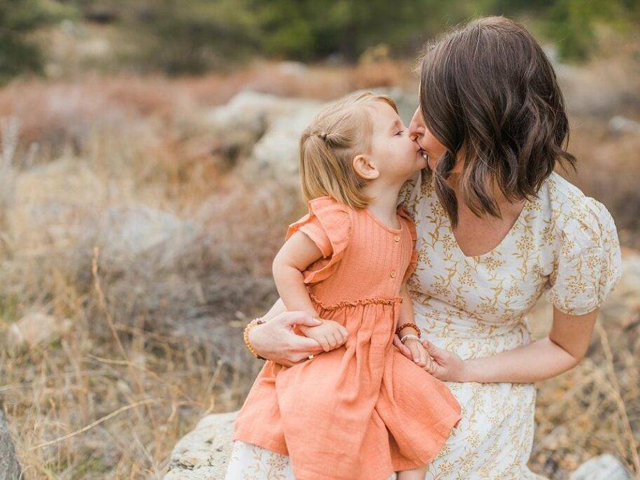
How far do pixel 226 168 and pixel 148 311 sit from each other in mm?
2648

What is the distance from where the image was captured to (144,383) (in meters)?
2.69

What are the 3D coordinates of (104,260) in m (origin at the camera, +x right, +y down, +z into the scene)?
(-1.06, 0.10, 3.12)

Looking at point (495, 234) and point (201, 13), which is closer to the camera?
point (495, 234)

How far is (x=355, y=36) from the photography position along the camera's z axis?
17.1m

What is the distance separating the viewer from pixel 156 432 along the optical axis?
90.2 inches

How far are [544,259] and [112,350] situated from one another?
2060 mm

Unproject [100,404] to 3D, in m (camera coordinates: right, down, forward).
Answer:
(-0.93, 0.69, 2.67)

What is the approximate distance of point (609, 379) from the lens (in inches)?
125

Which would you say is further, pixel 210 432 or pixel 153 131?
pixel 153 131

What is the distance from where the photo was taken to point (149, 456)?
6.94 ft

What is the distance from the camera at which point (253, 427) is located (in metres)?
1.46

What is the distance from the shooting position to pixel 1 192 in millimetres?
3283

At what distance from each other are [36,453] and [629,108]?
8.36m

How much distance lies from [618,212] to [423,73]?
4.63 metres

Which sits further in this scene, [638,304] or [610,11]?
[610,11]

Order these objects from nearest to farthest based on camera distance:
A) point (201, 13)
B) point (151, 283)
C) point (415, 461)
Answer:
point (415, 461) < point (151, 283) < point (201, 13)

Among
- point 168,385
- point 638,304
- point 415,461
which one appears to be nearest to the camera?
point 415,461

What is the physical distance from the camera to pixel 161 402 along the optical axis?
257cm

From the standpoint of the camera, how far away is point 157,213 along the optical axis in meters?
3.67

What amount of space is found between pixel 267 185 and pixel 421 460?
307 cm

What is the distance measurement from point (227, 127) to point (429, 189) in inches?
178

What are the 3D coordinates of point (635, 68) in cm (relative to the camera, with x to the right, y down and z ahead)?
(413, -224, 834)
